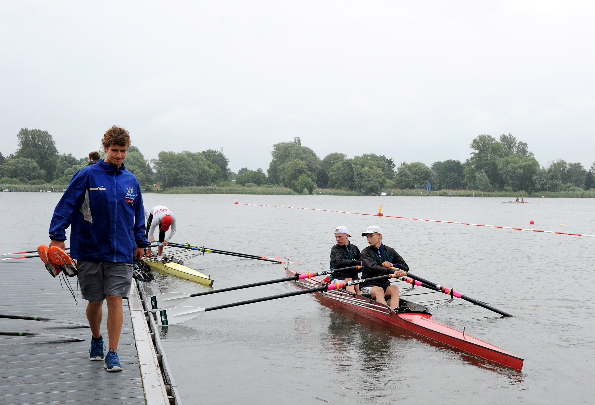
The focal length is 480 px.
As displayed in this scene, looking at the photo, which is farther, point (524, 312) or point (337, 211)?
point (337, 211)

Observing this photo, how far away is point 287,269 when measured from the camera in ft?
36.7

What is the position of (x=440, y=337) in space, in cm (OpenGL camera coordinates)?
(204, -192, -677)

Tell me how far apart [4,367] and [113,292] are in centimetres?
130

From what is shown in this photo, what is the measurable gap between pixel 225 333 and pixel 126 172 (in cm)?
414

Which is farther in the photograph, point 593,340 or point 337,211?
point 337,211

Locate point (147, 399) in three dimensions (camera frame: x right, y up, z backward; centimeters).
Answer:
(-115, -150, -363)

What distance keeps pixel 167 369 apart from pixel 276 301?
18.7 ft

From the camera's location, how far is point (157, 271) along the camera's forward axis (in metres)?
12.2

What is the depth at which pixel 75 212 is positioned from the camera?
148 inches

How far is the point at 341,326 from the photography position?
7.94 metres

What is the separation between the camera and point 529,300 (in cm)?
1011

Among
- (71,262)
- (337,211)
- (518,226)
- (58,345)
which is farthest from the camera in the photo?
(337,211)

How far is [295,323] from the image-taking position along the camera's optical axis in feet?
27.0

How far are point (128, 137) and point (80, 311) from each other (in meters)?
3.45

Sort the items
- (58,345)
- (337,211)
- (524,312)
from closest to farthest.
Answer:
1. (58,345)
2. (524,312)
3. (337,211)

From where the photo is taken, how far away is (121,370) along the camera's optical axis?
4.09 metres

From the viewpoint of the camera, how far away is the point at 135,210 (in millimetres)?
4074

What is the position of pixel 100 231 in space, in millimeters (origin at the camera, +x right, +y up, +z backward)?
(-1562, -232, -3783)

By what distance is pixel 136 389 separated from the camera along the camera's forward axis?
12.5ft

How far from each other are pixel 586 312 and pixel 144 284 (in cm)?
932

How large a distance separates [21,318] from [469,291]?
9135mm
